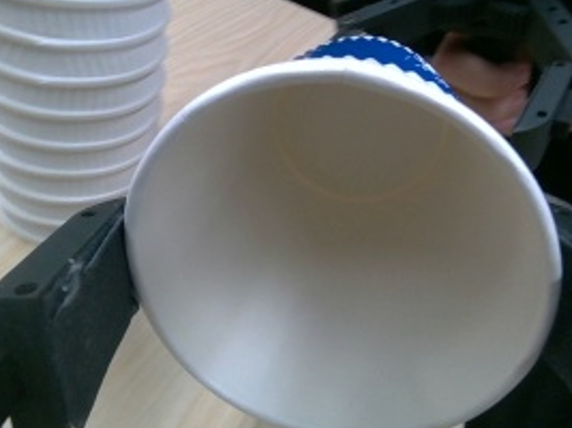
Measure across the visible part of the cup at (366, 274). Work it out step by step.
True span ≈ 7.0 cm
Opposite edges: (194, 103), (494, 402)
Span in pixels = √((494 − 194)² + (402 − 103)²) = 424 px
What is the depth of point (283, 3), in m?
0.555
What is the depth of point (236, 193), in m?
0.104
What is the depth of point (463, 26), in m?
0.218
